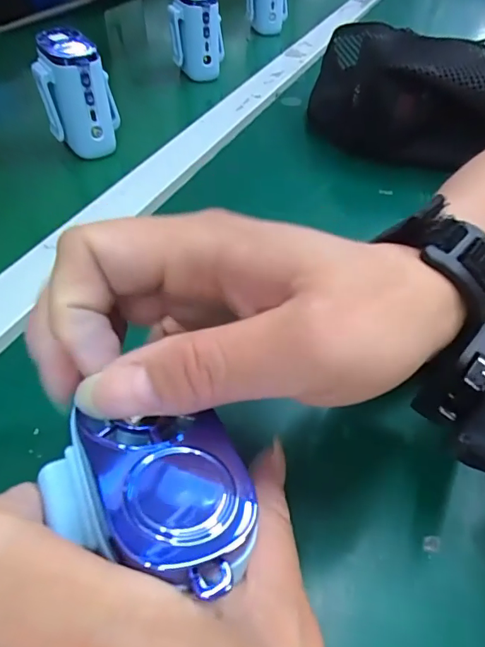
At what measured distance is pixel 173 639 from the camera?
0.282 ft

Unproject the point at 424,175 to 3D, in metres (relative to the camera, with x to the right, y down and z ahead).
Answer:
(0.152, -0.123, 0.389)

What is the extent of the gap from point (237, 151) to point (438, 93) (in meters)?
0.165

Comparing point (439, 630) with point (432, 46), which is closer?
point (439, 630)

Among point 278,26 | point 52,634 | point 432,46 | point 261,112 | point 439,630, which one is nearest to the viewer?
point 52,634

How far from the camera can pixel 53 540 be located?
95 millimetres

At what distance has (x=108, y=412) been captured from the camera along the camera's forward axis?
122mm

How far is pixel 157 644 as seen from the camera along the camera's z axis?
0.276 feet

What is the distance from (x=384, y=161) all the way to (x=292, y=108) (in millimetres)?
139

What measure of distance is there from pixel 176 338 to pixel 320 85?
1.371ft

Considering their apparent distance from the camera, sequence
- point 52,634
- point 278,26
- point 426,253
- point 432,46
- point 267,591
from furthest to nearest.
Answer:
point 278,26, point 432,46, point 426,253, point 267,591, point 52,634

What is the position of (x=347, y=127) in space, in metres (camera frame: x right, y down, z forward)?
(0.093, -0.175, 0.416)

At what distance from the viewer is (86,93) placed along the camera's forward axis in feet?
1.206

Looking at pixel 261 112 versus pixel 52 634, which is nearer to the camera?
pixel 52 634

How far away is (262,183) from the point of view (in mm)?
393

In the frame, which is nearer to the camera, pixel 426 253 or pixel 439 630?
pixel 426 253

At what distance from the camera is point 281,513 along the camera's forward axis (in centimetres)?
14.0

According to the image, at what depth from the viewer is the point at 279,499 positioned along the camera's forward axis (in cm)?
14.3

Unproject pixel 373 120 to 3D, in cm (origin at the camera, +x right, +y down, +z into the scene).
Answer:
(11.2, -17.3, 39.7)

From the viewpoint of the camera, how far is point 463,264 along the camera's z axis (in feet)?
0.504

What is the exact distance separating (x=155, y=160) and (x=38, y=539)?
0.356 meters

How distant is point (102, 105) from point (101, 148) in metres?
0.033
